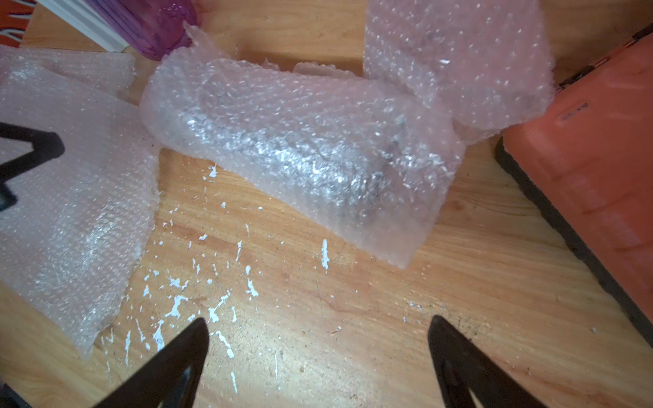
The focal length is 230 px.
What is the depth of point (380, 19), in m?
0.16
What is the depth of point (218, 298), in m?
0.26
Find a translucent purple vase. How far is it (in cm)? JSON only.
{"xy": [155, 25], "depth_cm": 32.1}
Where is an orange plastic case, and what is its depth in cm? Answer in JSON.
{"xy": [583, 176], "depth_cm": 15.3}
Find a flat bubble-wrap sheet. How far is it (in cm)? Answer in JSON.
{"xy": [71, 198], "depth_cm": 35.4}
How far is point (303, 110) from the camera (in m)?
0.16
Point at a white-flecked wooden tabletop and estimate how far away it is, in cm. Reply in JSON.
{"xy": [353, 300], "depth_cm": 22.5}
